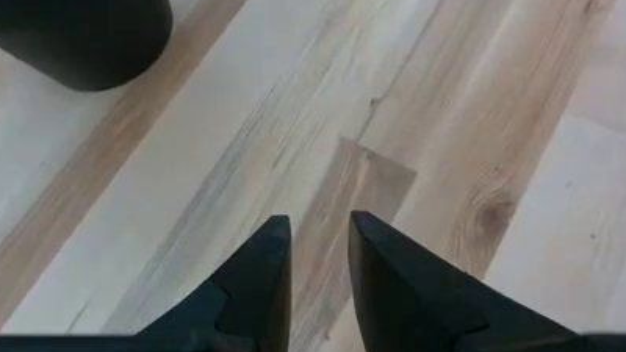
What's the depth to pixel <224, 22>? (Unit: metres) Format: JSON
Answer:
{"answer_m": 0.284}
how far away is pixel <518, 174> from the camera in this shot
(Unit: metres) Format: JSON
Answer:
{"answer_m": 0.236}
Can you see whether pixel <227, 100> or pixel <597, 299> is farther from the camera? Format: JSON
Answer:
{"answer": "pixel <227, 100>"}
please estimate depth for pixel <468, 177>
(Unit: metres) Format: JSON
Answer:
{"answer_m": 0.238}
